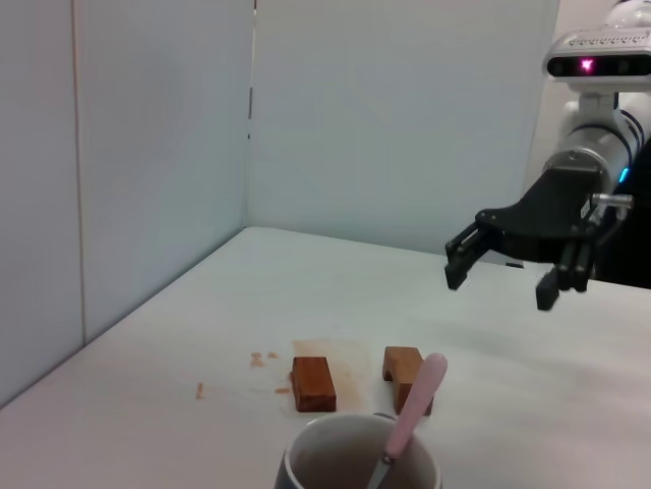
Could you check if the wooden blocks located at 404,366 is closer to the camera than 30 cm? no
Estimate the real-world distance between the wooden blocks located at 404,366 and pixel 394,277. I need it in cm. approximately 27.6 cm
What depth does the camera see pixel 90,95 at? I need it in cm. approximately 51.9 cm
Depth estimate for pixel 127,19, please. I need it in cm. approximately 55.4 cm
